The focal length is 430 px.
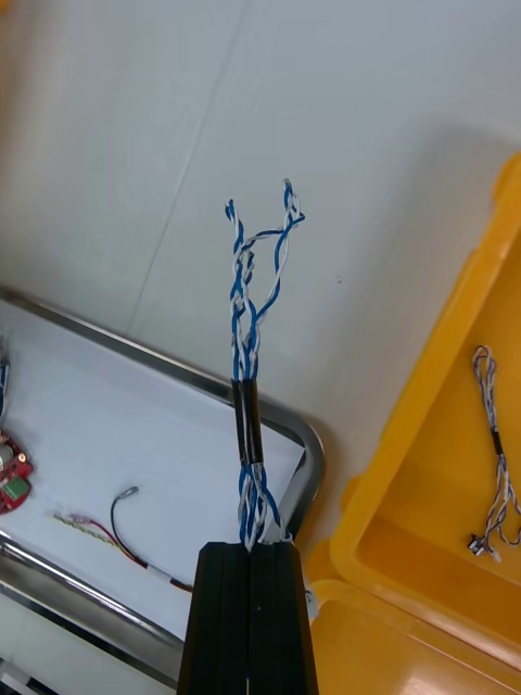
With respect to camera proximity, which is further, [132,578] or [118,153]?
[132,578]

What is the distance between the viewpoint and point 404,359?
309 mm

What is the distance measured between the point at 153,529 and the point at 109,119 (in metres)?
0.336

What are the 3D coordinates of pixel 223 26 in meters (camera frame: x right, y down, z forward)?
(-0.020, -0.232, 0.307)

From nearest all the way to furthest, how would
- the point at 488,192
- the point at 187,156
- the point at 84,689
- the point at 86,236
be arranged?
the point at 488,192 → the point at 187,156 → the point at 86,236 → the point at 84,689

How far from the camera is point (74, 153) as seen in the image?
34.2 centimetres

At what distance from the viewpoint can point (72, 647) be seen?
0.400m

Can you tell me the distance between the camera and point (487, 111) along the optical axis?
0.281m

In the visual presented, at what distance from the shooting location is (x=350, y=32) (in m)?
0.291

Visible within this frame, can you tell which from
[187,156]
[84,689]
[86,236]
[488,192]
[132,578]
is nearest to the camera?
[488,192]

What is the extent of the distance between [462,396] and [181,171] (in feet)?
0.871

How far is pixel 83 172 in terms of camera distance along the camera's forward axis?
342 millimetres

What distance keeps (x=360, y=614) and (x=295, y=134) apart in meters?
0.369

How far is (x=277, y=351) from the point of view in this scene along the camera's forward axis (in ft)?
1.077

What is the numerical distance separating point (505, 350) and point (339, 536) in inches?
6.65

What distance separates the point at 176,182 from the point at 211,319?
10.8cm

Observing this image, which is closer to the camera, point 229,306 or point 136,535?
point 229,306

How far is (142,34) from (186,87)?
53mm

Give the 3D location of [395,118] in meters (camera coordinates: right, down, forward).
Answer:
(0.099, -0.157, 0.292)

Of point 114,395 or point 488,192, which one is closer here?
point 488,192

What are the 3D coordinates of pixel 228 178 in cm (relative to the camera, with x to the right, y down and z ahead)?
(-1.7, -12.6, 32.0)

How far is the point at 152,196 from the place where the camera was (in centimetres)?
33.3

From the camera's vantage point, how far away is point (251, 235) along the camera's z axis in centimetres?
32.1
